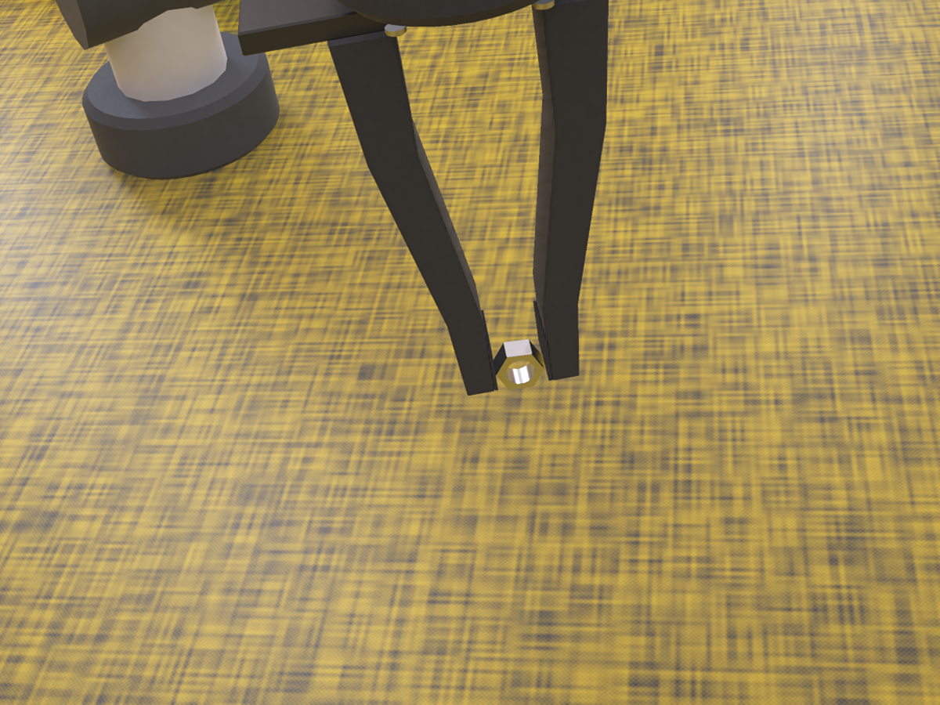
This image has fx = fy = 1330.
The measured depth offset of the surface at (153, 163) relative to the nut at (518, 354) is 0.263 metres.
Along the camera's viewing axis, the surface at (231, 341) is 0.554 metres out.
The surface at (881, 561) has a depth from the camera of 0.426 metres.
